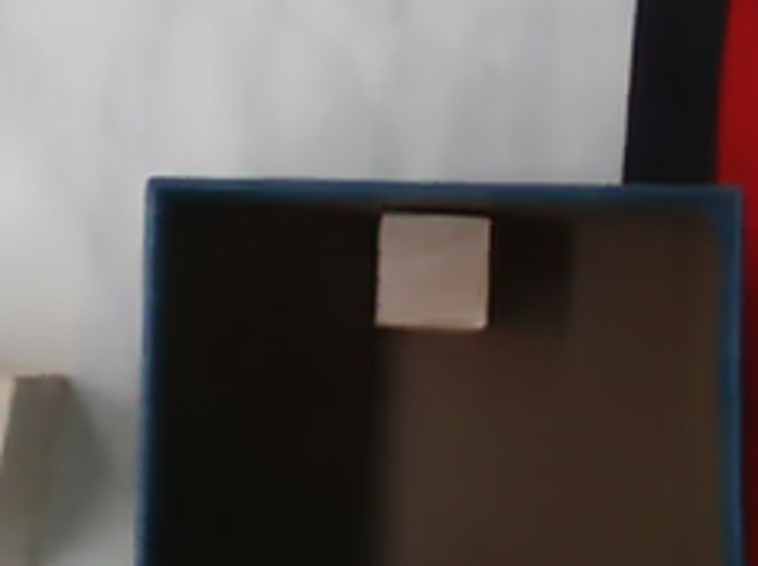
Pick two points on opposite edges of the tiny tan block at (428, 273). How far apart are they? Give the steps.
Physical size ~ 3.0 cm
Edge pixels: (379, 273), (489, 273)
Apparent size = 489 - 379 = 110 px
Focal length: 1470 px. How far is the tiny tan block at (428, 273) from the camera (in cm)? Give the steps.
Depth = focal length * physical size / apparent size = 1470 * 3.0 / 110 = 40.1 cm
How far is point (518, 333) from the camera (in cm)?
42.0
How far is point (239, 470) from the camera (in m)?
0.41
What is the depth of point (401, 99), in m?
0.43
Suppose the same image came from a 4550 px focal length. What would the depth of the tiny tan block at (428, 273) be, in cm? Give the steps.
Depth = focal length * physical size / apparent size = 4550 * 3.0 / 110 = 124.1 cm
